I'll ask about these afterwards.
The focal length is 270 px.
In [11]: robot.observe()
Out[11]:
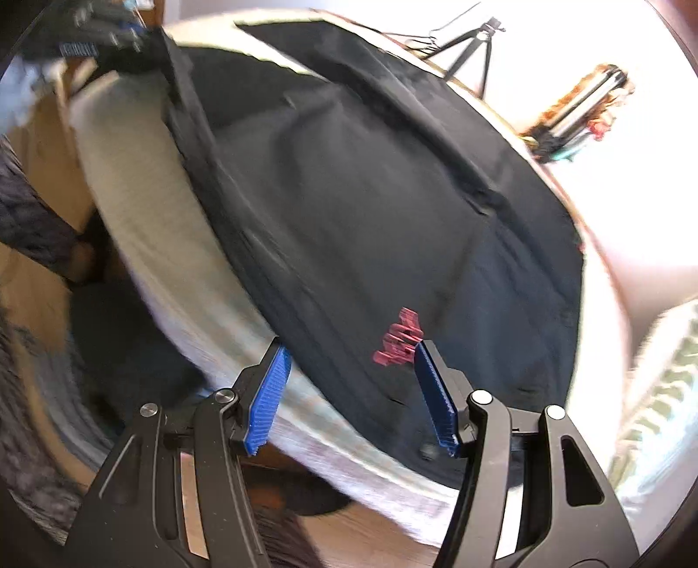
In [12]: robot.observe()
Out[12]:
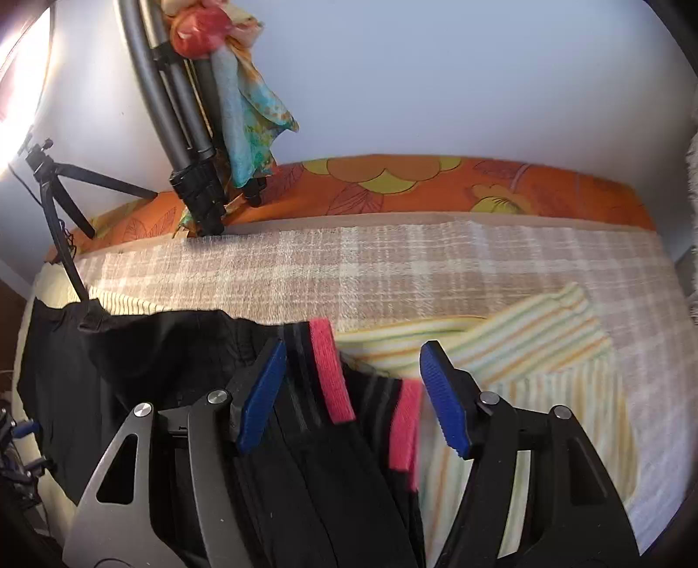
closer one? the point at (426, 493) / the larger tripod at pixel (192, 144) the point at (426, 493)
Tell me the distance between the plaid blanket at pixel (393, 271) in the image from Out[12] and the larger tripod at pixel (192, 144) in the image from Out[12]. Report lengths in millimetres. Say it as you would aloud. one hundred sixty-nine millimetres
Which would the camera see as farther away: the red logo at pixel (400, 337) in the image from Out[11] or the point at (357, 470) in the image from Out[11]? the red logo at pixel (400, 337) in the image from Out[11]
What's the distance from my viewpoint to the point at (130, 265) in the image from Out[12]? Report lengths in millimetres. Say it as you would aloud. two hundred twenty-two millimetres
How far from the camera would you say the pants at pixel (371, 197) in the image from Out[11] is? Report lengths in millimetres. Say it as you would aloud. one hundred ninety-six millimetres
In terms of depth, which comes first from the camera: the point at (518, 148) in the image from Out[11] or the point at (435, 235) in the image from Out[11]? the point at (435, 235) in the image from Out[11]
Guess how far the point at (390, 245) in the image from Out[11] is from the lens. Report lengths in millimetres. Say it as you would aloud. one hundred eighty-five millimetres
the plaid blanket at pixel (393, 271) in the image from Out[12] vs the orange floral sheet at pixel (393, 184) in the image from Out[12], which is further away the orange floral sheet
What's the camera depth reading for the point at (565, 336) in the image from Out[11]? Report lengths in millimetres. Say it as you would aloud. two hundred eighteen millimetres
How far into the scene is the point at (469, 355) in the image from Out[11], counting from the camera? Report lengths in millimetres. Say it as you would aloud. one hundred seventy-one millimetres
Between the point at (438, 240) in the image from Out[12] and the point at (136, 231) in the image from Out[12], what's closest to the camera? the point at (438, 240) in the image from Out[12]
